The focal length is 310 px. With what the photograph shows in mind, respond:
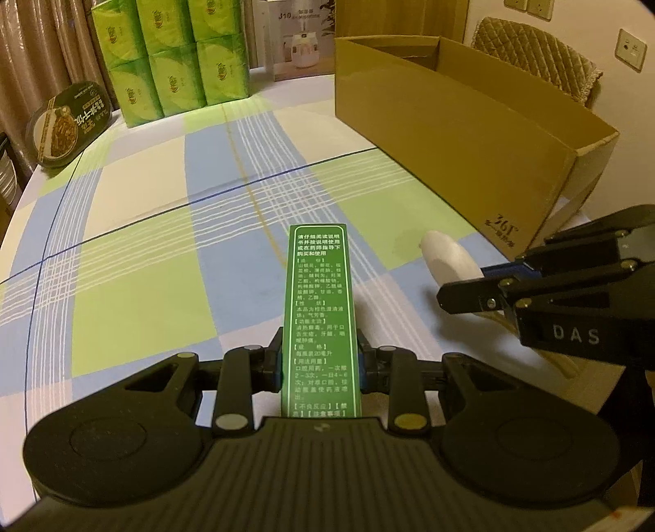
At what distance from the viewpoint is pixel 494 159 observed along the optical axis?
0.220 m

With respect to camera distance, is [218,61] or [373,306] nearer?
[373,306]

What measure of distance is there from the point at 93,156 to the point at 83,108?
0.123m

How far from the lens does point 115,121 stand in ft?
1.564

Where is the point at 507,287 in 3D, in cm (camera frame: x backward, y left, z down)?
(-12.2, -8.5, 1.2)

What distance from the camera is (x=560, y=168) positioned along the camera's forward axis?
0.165 metres

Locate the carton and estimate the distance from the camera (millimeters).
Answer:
(320, 319), 124 millimeters

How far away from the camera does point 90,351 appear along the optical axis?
198 mm

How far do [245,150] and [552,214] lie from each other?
0.352m

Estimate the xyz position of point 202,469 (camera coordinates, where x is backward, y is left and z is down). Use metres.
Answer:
(-0.043, 0.022, 0.038)

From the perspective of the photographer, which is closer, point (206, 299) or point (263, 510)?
point (263, 510)

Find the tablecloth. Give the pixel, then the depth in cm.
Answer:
(172, 228), 28.7 cm

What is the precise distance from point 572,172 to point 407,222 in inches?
6.46

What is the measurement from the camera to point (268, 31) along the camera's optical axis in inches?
17.89

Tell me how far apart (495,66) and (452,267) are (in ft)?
1.255

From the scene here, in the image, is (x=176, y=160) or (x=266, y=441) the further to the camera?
(x=176, y=160)

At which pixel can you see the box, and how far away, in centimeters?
[450,138], 25.5 centimeters

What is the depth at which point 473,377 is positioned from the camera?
82mm

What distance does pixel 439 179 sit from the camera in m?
0.297

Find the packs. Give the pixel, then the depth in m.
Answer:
(172,53), 0.373 m

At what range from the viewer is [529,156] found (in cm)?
18.6
